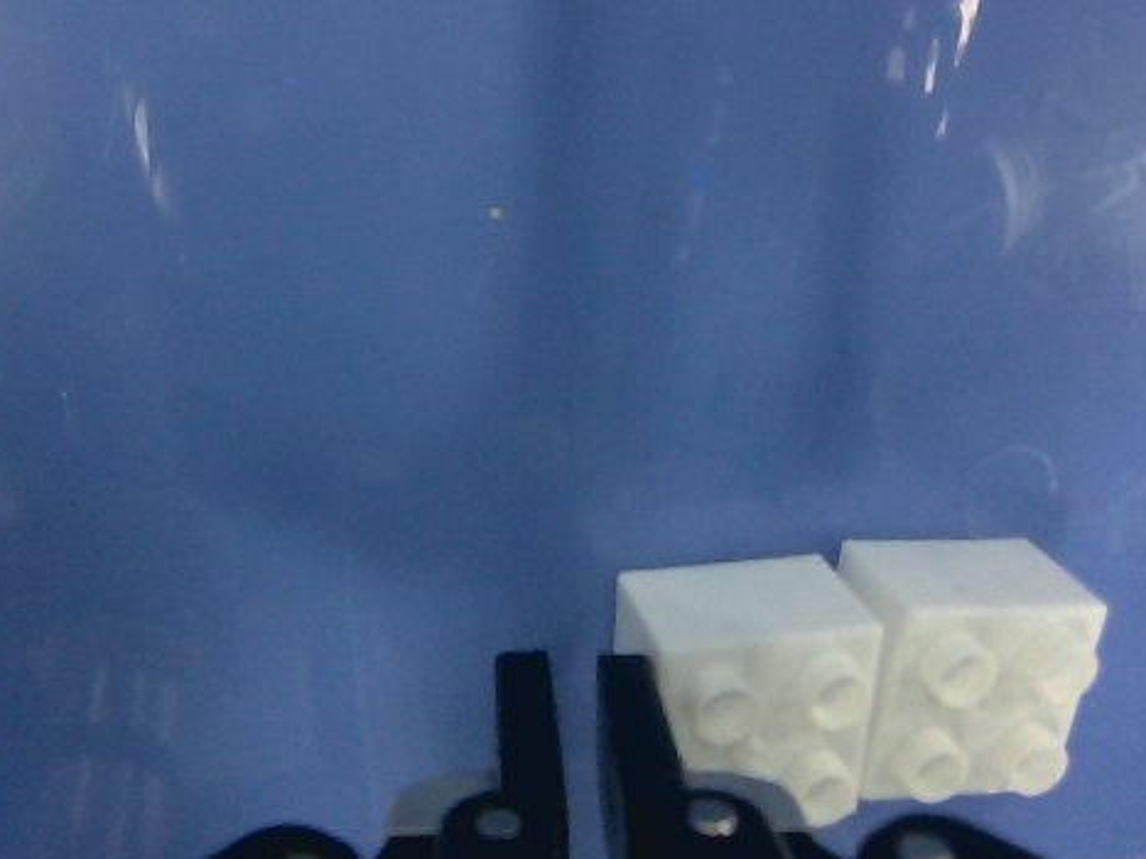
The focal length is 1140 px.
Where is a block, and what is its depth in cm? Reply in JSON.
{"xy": [764, 646], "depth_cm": 14.8}
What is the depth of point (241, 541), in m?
0.15
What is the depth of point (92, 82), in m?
0.13
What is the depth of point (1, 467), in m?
0.14
